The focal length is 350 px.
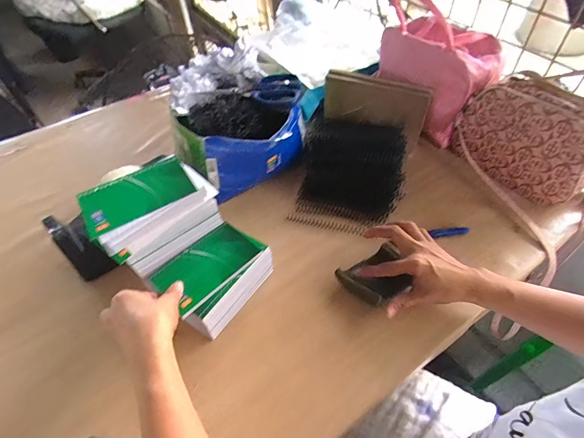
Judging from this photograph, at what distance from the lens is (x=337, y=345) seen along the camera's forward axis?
0.449 metres

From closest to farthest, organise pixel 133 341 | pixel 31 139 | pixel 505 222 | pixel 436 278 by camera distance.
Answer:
1. pixel 133 341
2. pixel 436 278
3. pixel 505 222
4. pixel 31 139

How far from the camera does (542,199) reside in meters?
0.581

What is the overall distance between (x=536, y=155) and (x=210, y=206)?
525 millimetres

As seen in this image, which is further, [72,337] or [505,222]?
[505,222]

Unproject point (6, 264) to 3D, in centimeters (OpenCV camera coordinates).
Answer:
(-45.1, 7.3, 56.0)

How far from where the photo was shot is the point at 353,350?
0.445 m

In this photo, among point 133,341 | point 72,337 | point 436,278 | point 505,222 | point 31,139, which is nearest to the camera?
point 133,341

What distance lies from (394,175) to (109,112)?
66.3 centimetres

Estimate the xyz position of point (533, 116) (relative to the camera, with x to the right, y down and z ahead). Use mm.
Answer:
(375, -158, 532)

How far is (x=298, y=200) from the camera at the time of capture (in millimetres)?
609

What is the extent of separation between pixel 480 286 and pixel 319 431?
266 mm

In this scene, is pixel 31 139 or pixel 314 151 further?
pixel 31 139

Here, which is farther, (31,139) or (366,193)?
(31,139)

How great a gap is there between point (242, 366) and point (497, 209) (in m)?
0.492

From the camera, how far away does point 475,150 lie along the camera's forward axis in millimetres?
644

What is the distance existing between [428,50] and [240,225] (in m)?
0.454

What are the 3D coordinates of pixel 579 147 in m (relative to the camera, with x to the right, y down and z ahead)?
(0.427, -0.105, 0.505)

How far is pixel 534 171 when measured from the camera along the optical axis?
1.883ft

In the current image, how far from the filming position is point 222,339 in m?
0.457

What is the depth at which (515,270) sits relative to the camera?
509 mm

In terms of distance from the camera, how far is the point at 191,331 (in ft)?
1.499

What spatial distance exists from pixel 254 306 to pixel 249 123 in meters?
0.283
